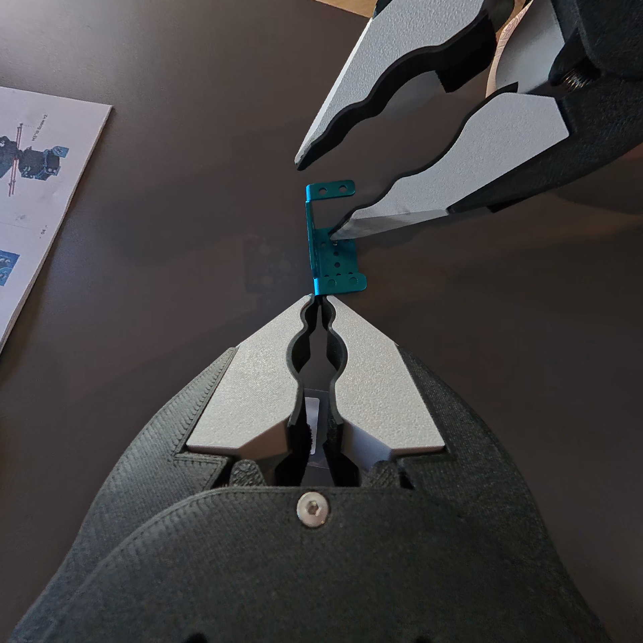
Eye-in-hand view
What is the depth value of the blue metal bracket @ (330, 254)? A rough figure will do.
16 centimetres
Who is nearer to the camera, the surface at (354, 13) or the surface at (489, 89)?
the surface at (489, 89)
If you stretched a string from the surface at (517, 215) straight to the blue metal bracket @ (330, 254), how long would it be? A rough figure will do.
12 centimetres
